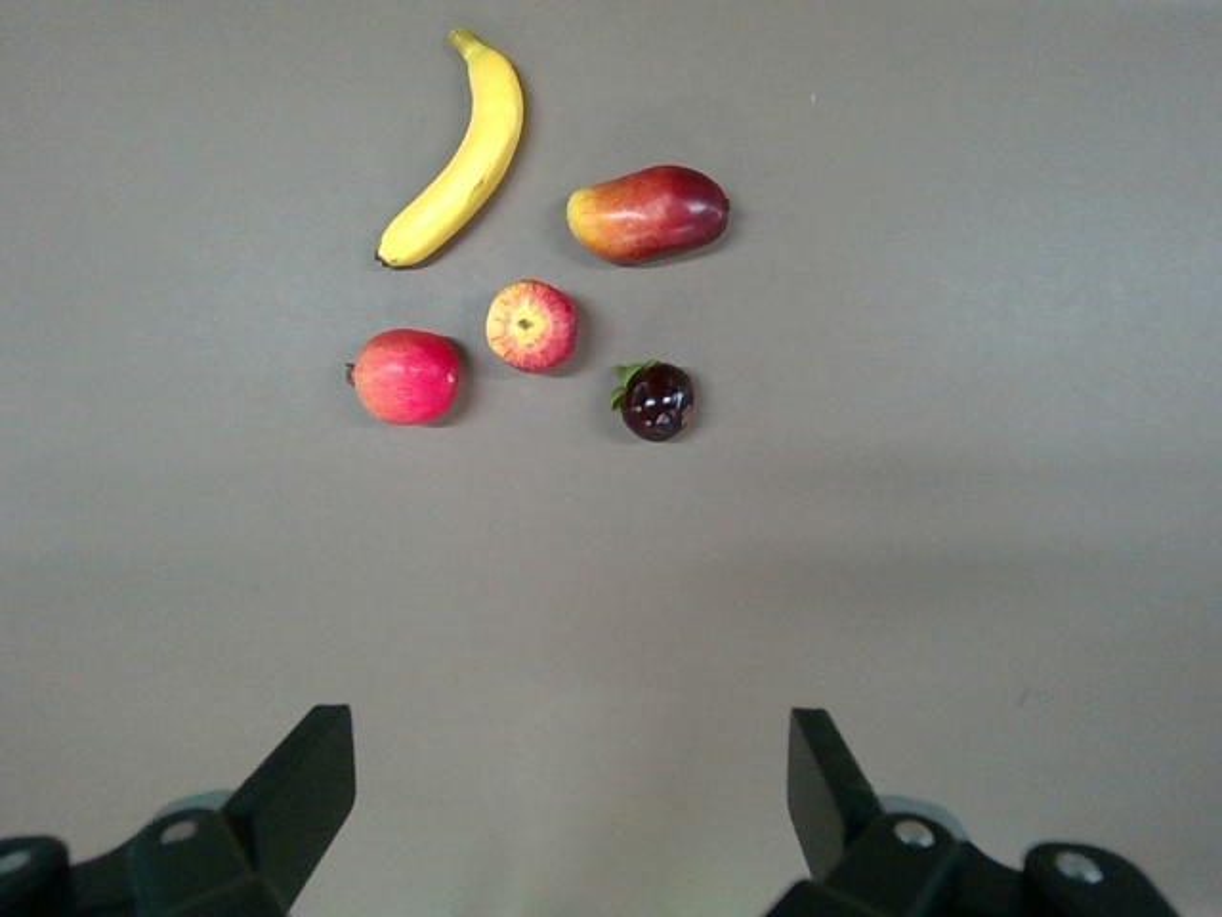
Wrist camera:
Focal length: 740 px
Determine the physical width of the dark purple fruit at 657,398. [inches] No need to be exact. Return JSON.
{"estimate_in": 2}
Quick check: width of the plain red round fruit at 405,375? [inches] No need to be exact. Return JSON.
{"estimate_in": 3}
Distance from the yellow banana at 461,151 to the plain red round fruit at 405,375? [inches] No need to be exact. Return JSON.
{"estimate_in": 7}
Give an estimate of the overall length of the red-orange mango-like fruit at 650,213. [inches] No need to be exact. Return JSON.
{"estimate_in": 5}
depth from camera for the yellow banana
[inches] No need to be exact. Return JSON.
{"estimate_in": 22}
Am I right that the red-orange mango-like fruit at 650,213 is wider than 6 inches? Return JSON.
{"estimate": false}
